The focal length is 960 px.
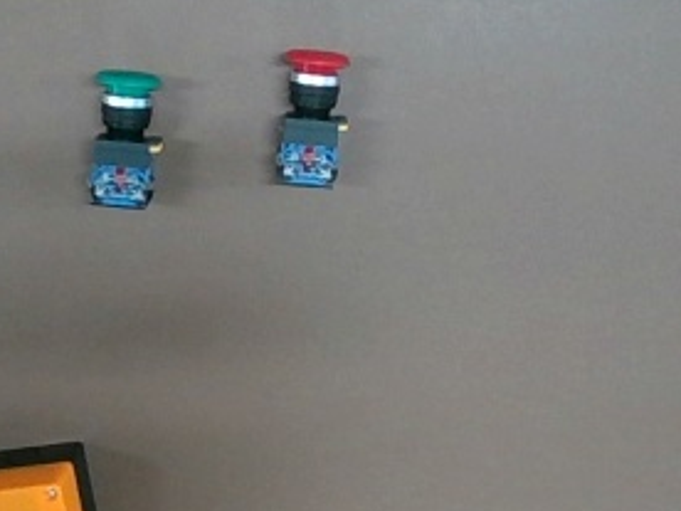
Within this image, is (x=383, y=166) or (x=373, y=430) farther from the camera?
(x=373, y=430)

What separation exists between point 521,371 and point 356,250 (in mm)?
135

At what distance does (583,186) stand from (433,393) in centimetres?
16.4

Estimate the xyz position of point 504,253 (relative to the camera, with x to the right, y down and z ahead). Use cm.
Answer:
(10.3, -0.2, 60.5)

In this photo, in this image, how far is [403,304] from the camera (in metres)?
0.610

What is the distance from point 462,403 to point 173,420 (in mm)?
189

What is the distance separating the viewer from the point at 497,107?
0.584 metres

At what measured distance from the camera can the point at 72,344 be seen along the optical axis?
608 millimetres

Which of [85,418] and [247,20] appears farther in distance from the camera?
[85,418]

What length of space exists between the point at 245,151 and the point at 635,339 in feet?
0.914

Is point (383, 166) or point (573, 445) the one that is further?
point (573, 445)

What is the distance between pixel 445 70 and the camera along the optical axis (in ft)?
1.895

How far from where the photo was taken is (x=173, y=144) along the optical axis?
0.582 meters

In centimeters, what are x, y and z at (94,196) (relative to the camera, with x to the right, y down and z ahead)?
(-14.5, -3.5, 56.1)

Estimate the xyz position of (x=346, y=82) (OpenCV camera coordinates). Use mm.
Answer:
(3, -104, 577)

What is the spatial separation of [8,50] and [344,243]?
0.233 m

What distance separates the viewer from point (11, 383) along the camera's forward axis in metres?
0.612

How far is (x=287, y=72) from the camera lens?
1.885 ft

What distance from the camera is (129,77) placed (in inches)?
21.65

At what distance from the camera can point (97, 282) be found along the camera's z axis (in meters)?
0.599

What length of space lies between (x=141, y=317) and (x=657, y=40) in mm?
361
